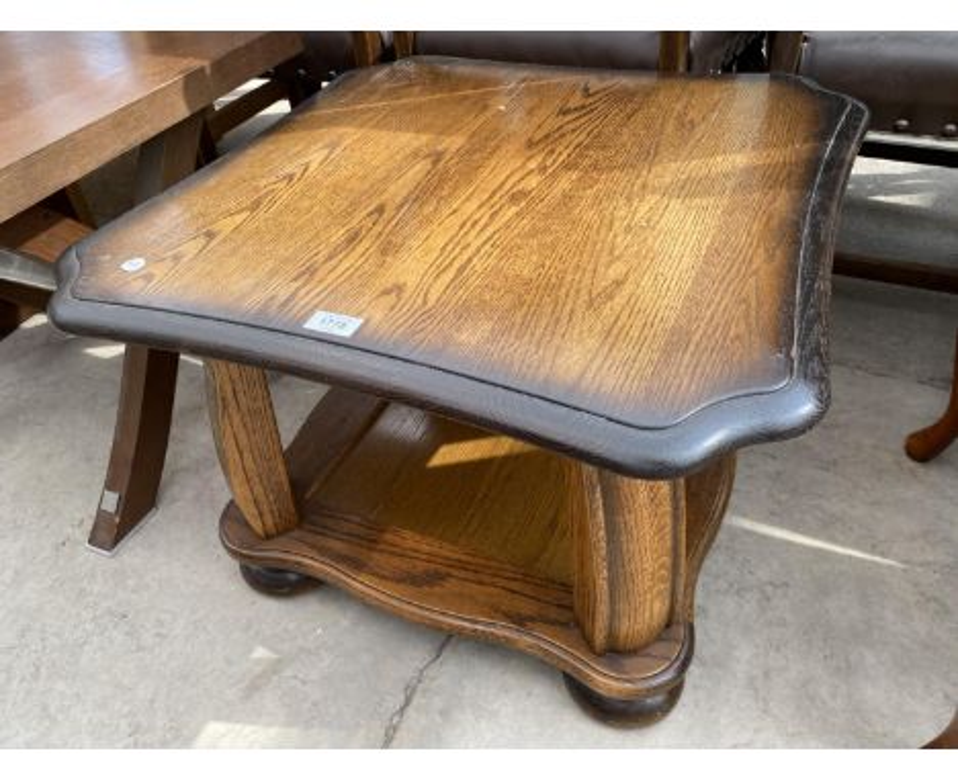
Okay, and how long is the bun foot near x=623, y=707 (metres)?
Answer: 0.102 m
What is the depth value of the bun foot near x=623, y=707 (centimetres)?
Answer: 143.6 cm
